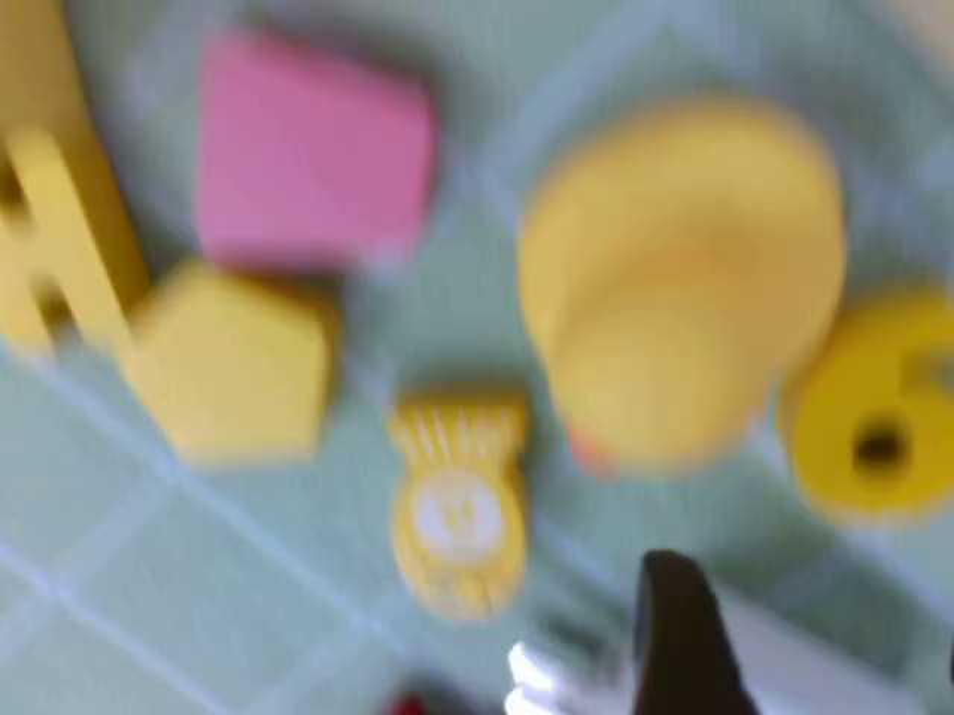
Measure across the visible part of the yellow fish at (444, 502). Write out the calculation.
Physical size ≈ 2.2 cm
Edge pixels: (394, 502), (525, 502)
Size in pixels = 525 - 394 = 131 px
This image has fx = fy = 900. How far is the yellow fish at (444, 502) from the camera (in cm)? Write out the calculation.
Depth = focal length × physical size / size in pixels = 900 × 2.2 / 131 = 15.1 cm
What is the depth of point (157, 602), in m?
0.181
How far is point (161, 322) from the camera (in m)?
0.145
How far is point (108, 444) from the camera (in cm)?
16.8
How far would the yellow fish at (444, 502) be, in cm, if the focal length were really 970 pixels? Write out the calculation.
Depth = focal length × physical size / size in pixels = 970 × 2.2 / 131 = 16.3 cm
